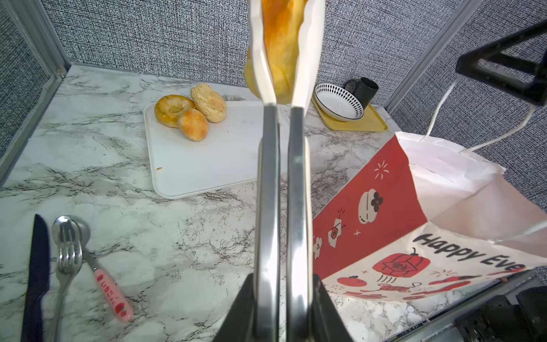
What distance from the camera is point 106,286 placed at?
26.2 cm

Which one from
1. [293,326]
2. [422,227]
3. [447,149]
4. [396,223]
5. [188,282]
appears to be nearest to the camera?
[293,326]

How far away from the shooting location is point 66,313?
24.4 centimetres

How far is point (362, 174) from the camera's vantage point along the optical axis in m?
0.251

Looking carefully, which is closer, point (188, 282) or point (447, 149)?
point (447, 149)

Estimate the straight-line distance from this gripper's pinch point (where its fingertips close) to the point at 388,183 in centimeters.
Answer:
16.4

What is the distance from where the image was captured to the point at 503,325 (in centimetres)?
38.4

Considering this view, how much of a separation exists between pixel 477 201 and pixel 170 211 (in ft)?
1.546

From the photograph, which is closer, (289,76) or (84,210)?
(289,76)

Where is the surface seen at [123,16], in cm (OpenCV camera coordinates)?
(-38.5, -36.3, 46.9)

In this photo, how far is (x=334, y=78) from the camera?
76.4 centimetres

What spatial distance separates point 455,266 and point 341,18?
2.300ft

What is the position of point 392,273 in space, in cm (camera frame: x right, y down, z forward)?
(13.6, 11.2, 23.1)

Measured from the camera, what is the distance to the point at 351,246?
238 mm

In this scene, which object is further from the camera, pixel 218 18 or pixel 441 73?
pixel 441 73

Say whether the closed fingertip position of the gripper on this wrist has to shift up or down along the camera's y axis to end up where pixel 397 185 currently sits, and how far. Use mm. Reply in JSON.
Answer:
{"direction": "up", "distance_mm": 40}

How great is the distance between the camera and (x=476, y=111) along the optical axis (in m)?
0.651

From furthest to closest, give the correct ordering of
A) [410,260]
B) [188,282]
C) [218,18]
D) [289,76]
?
[218,18], [188,282], [410,260], [289,76]

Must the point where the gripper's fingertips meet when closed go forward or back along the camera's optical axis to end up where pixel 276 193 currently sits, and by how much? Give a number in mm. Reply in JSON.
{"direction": "back", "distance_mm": 21}

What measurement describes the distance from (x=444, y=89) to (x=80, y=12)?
113.4cm

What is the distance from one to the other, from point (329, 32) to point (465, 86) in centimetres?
51.3

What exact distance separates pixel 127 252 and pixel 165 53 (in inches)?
19.92

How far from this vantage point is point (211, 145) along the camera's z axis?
45.9 centimetres

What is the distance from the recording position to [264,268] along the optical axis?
6.6cm

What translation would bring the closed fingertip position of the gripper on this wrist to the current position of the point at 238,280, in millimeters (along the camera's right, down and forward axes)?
(-69, 116, 227)

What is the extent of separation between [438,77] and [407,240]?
867mm

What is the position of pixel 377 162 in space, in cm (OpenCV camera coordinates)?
(11.7, -1.4, 23.0)
